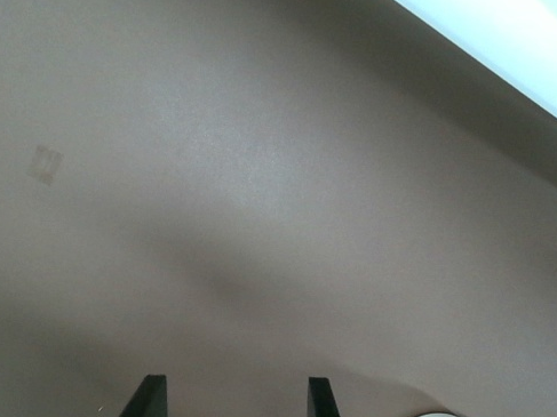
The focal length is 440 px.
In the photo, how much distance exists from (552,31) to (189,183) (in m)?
0.356

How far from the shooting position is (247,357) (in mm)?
394

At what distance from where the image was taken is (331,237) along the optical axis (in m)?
0.396

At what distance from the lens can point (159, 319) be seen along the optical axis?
38.7 centimetres

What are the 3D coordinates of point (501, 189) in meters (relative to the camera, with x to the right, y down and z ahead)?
(0.201, -0.017, 0.407)

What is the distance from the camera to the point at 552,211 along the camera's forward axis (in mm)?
411

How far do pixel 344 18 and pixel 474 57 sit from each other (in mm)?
120

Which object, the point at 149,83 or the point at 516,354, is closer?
the point at 149,83

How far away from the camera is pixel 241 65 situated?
38.4 cm

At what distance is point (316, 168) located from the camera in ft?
1.287

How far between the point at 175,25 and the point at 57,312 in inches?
10.57

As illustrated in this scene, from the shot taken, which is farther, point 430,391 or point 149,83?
point 430,391

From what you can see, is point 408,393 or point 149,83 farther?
point 408,393

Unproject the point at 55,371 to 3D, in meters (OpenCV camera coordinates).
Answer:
(-0.200, 0.146, 0.381)

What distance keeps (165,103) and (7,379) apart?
283mm

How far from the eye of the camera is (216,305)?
1.280 feet

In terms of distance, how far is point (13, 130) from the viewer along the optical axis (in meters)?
0.371

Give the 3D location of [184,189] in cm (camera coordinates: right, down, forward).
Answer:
(-8.2, -1.7, 38.4)

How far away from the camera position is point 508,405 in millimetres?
416

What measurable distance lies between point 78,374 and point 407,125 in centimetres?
36.8

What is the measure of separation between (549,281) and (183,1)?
0.412 m
